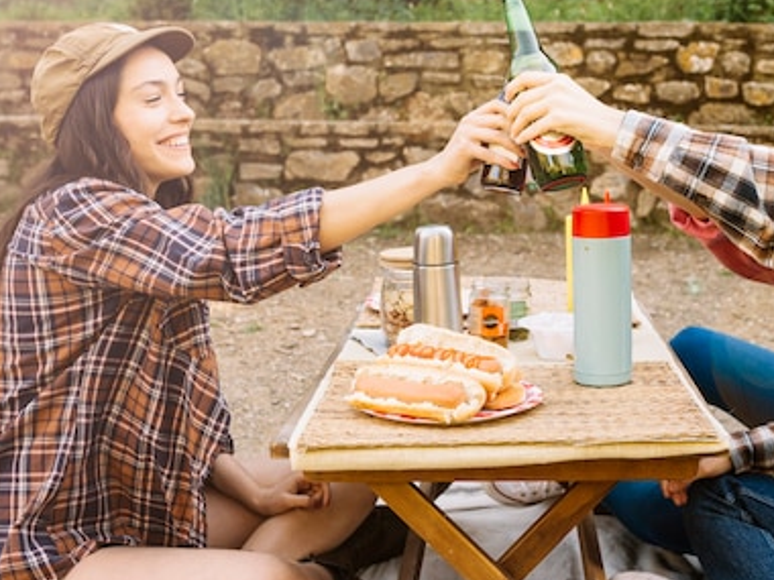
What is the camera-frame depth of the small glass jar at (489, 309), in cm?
213.9
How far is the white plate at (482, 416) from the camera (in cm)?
165.7
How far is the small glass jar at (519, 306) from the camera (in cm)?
243.4
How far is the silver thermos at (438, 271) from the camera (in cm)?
206.8
